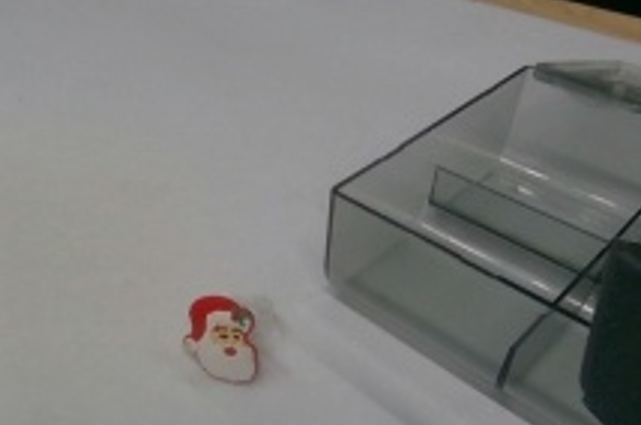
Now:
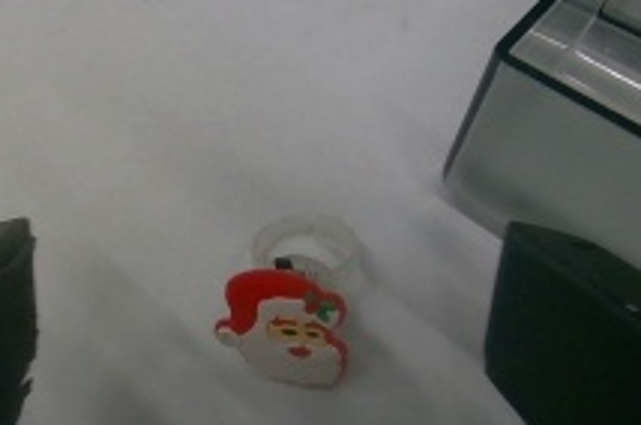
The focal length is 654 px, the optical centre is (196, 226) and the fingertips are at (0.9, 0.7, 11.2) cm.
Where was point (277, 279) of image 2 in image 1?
[217, 299]
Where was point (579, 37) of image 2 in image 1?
[421, 213]
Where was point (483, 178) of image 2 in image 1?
[358, 284]
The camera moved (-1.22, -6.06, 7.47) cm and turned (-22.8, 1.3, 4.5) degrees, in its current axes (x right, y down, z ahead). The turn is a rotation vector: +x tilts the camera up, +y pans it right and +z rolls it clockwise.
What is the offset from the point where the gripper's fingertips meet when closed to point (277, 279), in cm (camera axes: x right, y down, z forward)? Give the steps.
Match in image 1: (217, 299)
Lens distortion: small
Without the rotation = (217, 299) rotated by (22.8, -1.3, -4.5) degrees = (198, 32)
Disparity in y = 32 - 279 = -247 px
Pixels from centre = 32 - 226 = -194 px
Depth = (focal length * move down - pixels from centre * move ahead) / disparity = (654 * (-6.06) - (-194) * 7.47) / (-247) = (-3963.24 - (-1449.18)) / (-247) = -2514.06 / (-247) = 10.2 cm
Right of the camera = (x - centre x) * depth / focal length = (277 - 196) * 10.2 / 654 = 1.3 cm
Down from the camera = (y - centre y) * depth / focal length = (279 - 226) * 10.2 / 654 = 0.8 cm
From the fingertips = (right, down, depth) - fingertips = (1.3, 0.8, 10.2) - (0.9, 0.7, 11.2) = (0.4, 0.1, -1.0) cm
If I closed now, would that point be between the fingertips? yes
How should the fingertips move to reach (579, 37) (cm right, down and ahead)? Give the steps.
Match in image 1: (421, 213)
Lens distortion: small
Without the rotation = (421, 213) rotated by (22.8, -1.3, -4.5) degrees = (413, -83)
Disparity in x = 413 - 579 = -166 px
Pixels from centre = 413 - 196 = 217 px
Depth = (focal length * move right - pixels from centre * move ahead) / disparity = (654 * (-1.22) - 217 * 7.47) / (-166) = (-797.88 - 1620.99) / (-166) = -2418.87 / (-166) = 14.6 cm
Right of the camera = (x - centre x) * depth / focal length = (579 - 196) * 14.6 / 654 = 8.6 cm
Down from the camera = (y - centre y) * depth / focal length = (37 - 226) * 14.6 / 654 = -4.2 cm
From the fingertips = (right, down, depth) - fingertips = (8.6, -4.2, 14.6) - (0.9, 0.7, 11.2) = (7.7, -4.9, 3.4) cm
If I closed now, would that point be between the fingertips? no
